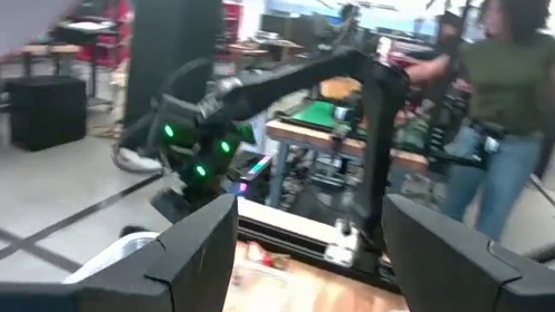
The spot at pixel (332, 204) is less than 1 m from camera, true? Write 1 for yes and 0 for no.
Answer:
0
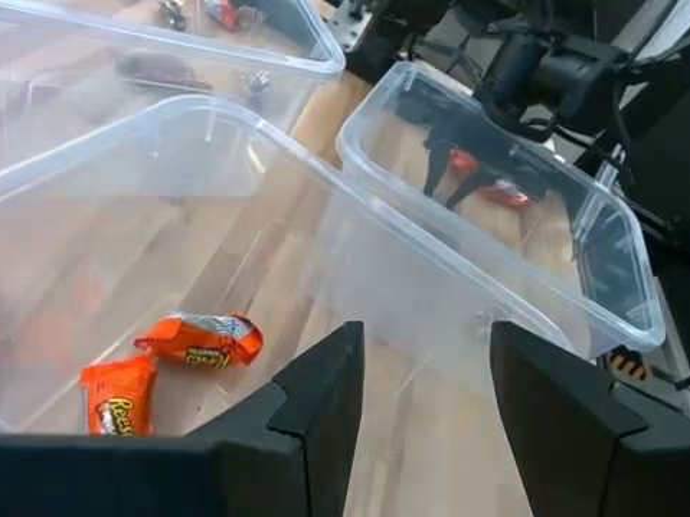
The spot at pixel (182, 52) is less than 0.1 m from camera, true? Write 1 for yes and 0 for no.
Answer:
0
